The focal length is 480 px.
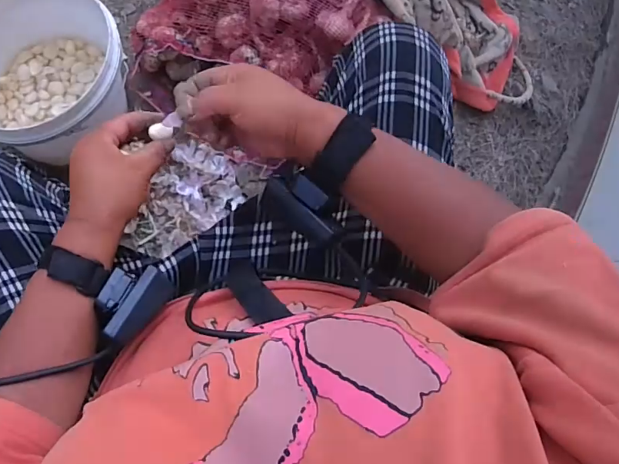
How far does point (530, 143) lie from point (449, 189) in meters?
0.741

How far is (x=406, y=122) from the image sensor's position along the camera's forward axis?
0.439 m

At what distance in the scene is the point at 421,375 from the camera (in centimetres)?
20.9

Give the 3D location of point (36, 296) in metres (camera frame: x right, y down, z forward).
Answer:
(-0.192, 0.048, 0.295)

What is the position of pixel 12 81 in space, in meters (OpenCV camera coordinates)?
(-0.494, -0.268, 0.670)

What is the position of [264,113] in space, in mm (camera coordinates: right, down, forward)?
(-31, -88, 344)

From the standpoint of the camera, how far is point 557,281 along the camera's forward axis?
26.2cm

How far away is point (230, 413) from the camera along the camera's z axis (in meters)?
0.232

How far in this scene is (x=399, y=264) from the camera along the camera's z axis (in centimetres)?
42.4

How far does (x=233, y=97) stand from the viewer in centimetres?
34.2

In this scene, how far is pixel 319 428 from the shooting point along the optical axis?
0.678 feet

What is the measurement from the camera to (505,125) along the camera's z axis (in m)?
0.965

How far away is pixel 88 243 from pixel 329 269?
0.700ft

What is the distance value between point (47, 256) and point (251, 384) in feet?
0.620

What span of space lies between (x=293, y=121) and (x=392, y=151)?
0.252 feet

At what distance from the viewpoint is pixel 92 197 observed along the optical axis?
1.106 feet
